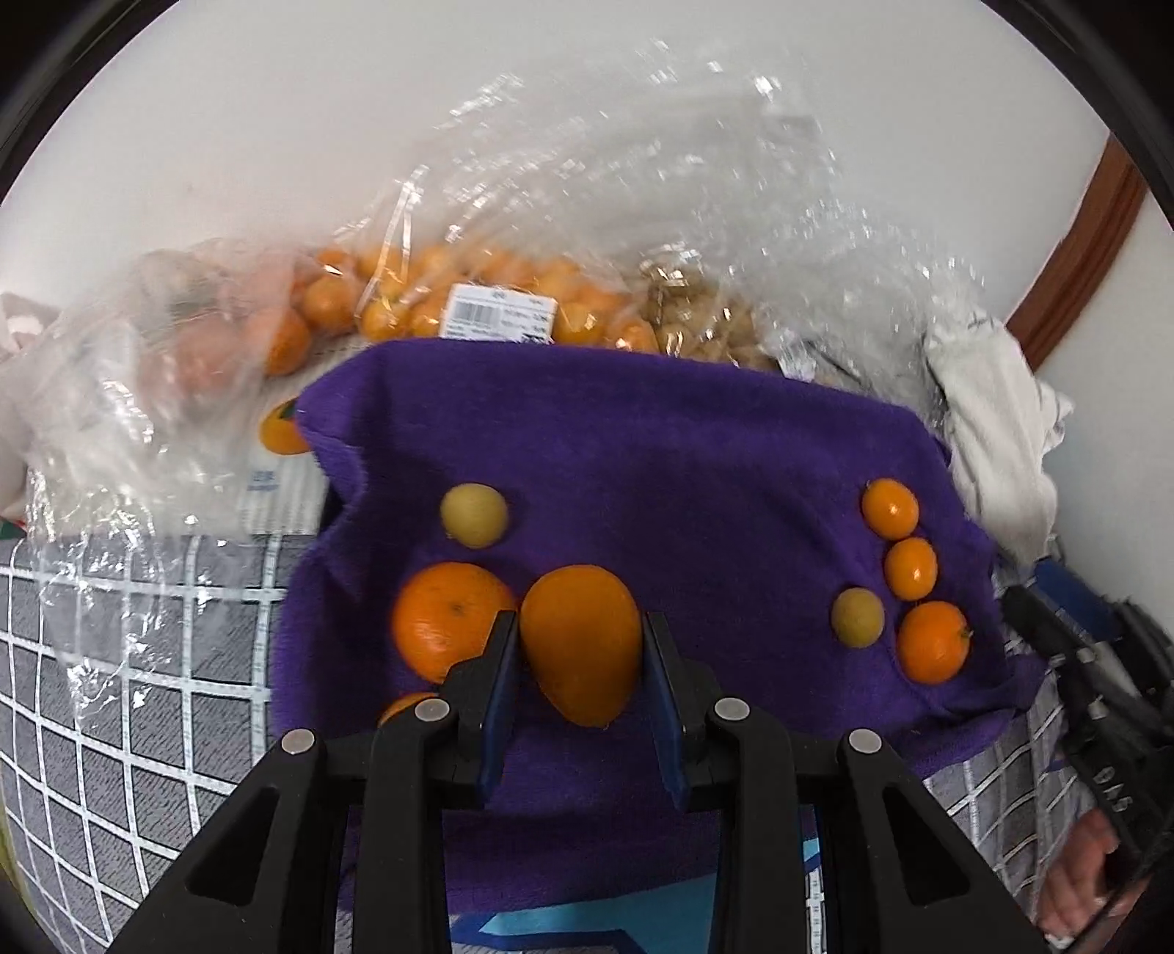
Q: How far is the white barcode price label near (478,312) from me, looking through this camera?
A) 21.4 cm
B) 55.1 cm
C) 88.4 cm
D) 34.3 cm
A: A
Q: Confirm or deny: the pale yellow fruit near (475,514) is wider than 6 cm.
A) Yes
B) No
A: B
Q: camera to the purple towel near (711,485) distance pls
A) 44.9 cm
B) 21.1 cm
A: B
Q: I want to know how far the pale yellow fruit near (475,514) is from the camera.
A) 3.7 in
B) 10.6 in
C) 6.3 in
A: C
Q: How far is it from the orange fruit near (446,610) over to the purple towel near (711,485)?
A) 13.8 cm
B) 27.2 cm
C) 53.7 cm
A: A
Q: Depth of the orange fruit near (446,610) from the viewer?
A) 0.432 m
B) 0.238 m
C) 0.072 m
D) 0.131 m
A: D
